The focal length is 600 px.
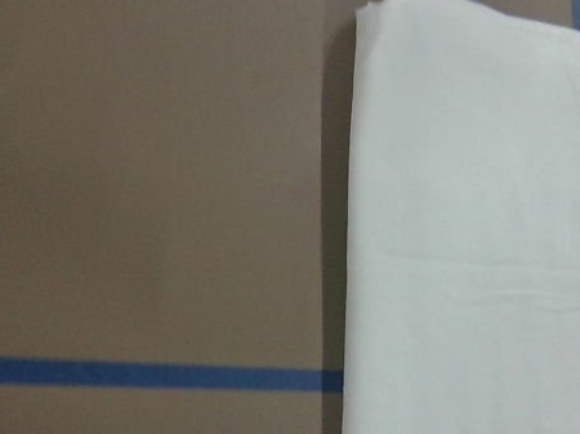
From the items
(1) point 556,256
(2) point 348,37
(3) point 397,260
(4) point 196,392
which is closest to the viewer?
(4) point 196,392

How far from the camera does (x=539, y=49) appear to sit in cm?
35.2

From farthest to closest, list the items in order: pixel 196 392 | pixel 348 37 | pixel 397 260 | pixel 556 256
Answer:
pixel 556 256
pixel 348 37
pixel 397 260
pixel 196 392

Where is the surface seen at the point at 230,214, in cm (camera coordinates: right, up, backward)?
(-2.7, 0.1, -26.7)

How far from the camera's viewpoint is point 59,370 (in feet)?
0.76

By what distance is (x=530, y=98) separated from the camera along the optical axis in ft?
1.13

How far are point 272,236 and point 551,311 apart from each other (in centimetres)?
16.4

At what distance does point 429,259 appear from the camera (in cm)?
29.7

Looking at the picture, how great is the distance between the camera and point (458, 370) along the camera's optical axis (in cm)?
29.2

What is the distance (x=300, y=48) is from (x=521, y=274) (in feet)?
0.55

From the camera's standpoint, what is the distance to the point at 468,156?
0.32m

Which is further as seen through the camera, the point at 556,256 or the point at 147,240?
the point at 556,256

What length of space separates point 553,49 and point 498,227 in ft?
0.40

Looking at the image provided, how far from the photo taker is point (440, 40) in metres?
0.32

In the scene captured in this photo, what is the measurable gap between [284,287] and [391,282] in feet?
0.17

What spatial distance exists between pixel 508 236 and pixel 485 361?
6.8cm

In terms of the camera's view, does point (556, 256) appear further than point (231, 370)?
Yes

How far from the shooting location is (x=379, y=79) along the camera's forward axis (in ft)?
0.97

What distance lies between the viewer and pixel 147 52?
267 mm

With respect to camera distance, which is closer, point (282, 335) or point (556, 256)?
point (282, 335)

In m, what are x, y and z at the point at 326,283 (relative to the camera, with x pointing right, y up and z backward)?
(0.017, -0.031, -0.279)

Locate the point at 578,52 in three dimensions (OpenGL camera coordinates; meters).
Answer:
(0.177, 0.102, -0.364)

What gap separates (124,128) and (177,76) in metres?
0.04
